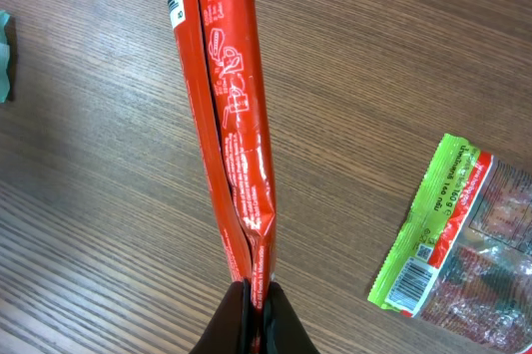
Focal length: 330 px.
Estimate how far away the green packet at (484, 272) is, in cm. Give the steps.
Real size ~ 12.2 cm
Edge pixels: (457, 333), (530, 175)
Apparent size = sqrt((530 - 457)**2 + (333 - 175)**2) = 174 px
Depth = focal length * real size / apparent size = 330 * 12.2 / 174 = 23.1 cm
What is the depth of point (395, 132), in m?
0.255
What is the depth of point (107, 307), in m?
0.273
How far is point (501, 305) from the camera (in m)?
0.210
